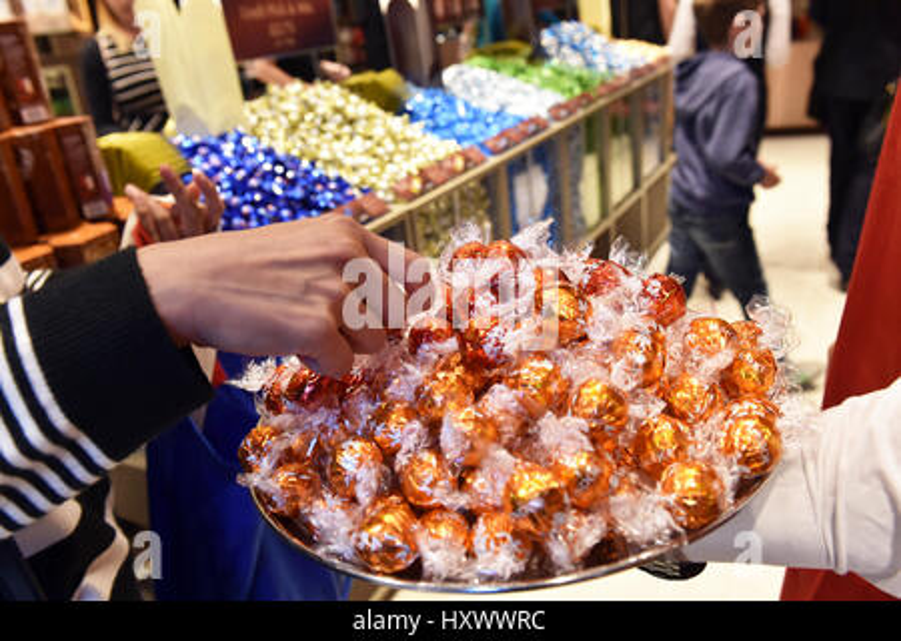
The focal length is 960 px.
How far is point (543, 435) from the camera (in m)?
0.52
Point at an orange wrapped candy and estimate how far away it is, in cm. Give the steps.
Pixel: (389, 535)
Opposite edges: (387, 573), (391, 495)
Span in pixels = √((391 - 387)² + (573 - 495)²) = 78 px
Actual span ≈ 4.1 cm
Distance from the camera = focal length × actual span / span in pixels = 960 × 4.1 / 78 = 50.5 cm
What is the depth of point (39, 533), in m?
0.62
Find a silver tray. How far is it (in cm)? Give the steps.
Pixel: (511, 583)
Opposite edges: (291, 543), (767, 479)
Span in pixels = √((767 - 291)² + (543 - 479)²) = 480 px
Actual span ≈ 26.2 cm
Distance from the camera = focal length × actual span / span in pixels = 960 × 26.2 / 480 = 52.4 cm
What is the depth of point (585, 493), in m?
0.50
